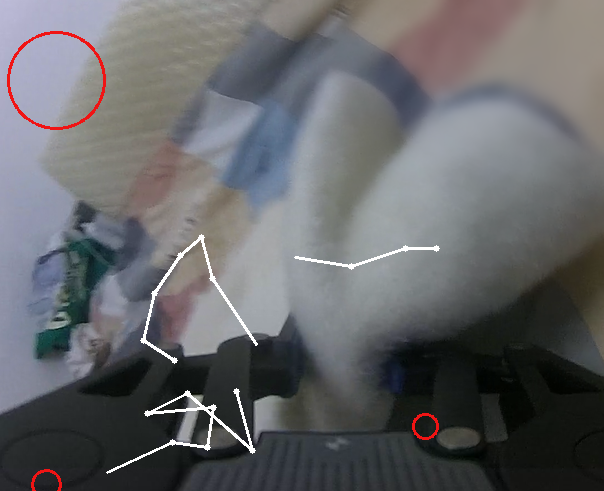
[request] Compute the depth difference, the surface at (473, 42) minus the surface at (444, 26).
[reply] about -0.062 m
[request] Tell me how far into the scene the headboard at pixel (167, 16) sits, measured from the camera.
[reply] about 0.983 m
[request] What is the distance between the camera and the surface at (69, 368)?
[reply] about 1.278 m
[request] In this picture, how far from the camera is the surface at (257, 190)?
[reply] about 0.672 m
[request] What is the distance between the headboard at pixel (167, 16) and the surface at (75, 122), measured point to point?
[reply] about 0.457 m
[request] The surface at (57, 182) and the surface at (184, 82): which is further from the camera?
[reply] the surface at (57, 182)
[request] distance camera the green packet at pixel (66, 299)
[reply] about 1.233 m
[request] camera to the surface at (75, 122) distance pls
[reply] about 1.139 m
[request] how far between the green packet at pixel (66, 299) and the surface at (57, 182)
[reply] about 0.405 m
